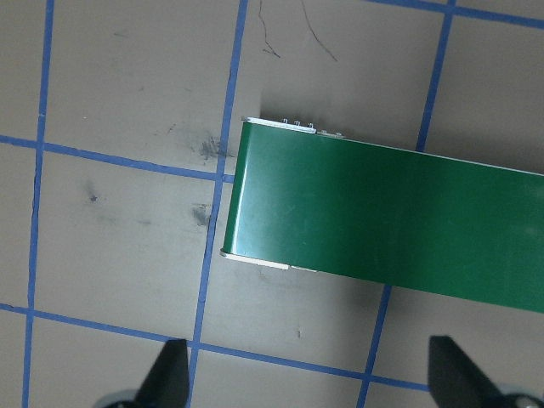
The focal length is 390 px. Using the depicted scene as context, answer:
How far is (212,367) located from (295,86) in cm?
39.5

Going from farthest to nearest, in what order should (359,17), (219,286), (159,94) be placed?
(219,286) > (159,94) > (359,17)

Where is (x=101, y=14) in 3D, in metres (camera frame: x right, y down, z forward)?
(-0.216, -0.231, 0.483)

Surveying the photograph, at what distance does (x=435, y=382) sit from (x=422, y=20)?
0.439 meters

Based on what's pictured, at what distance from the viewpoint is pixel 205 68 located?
0.485 m

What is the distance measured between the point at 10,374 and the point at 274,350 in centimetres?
39.3

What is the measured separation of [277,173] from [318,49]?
166 millimetres

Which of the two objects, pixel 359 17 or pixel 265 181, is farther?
pixel 359 17

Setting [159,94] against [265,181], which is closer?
[265,181]

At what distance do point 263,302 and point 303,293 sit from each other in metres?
0.054

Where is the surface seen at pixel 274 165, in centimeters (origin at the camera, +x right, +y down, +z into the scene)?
(-0.2, -4.0, 42.8)

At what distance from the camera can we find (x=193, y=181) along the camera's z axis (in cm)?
50.8

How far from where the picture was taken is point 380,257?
1.416 ft

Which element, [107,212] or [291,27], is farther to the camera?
[107,212]

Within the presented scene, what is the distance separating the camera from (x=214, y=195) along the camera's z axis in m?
0.509

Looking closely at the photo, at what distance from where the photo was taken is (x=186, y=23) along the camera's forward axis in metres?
0.478

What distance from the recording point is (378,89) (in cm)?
47.5

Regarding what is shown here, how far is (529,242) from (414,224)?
0.404ft

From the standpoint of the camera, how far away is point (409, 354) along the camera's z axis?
525mm

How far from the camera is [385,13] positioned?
461 mm

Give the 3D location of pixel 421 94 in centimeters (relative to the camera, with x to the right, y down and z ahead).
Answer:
(17.4, -12.9, 47.3)

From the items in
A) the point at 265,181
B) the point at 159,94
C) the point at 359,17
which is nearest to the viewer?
the point at 265,181

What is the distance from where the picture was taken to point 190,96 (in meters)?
0.491
